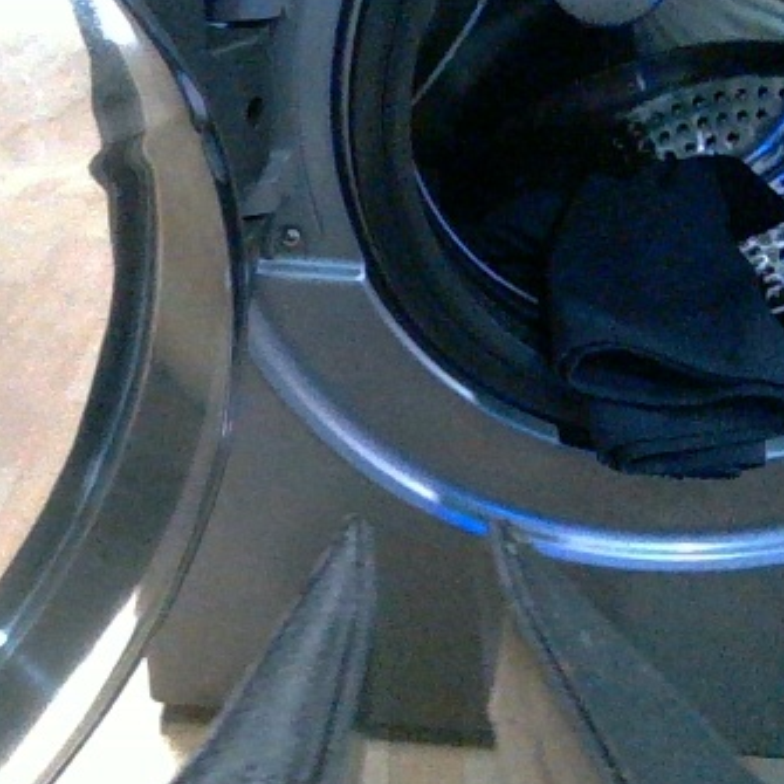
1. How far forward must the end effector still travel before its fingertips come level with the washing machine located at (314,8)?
Approximately 33.4 cm.
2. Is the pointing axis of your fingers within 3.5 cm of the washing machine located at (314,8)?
Yes.
